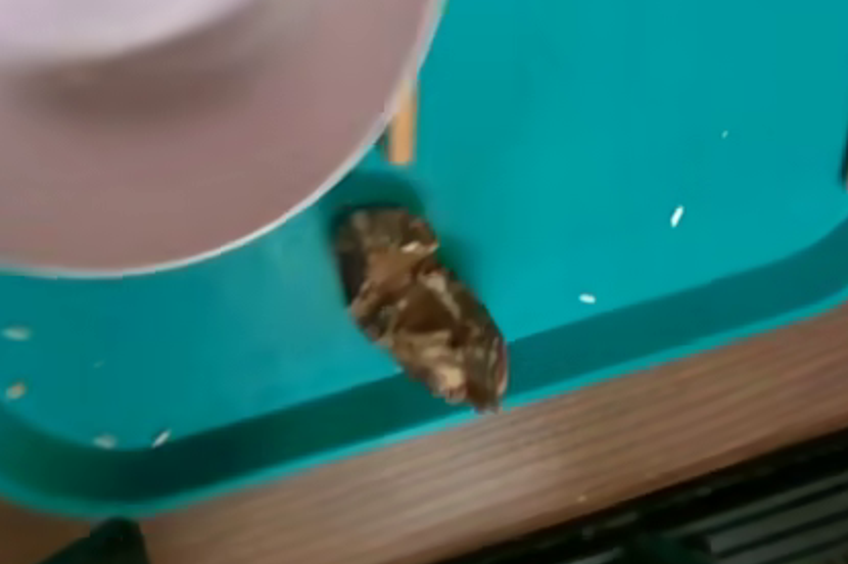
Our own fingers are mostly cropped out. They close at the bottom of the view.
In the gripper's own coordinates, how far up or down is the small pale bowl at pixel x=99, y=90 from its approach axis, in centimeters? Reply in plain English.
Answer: For the arm to point straight at the small pale bowl at pixel x=99, y=90, its up/down shift in the tool frame is 5.4 centimeters up.
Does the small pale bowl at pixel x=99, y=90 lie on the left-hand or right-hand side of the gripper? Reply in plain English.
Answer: To bring the tool in line with the small pale bowl at pixel x=99, y=90, nudge it left.
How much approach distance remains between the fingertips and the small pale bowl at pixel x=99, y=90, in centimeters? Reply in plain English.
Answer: The forward distance from the fingertips along the tool axis to the small pale bowl at pixel x=99, y=90 is 7.9 centimeters.
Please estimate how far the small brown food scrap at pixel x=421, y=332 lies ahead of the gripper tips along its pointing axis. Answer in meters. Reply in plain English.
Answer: The approach-axis offset between the TCP and the small brown food scrap at pixel x=421, y=332 is 0.085 meters.
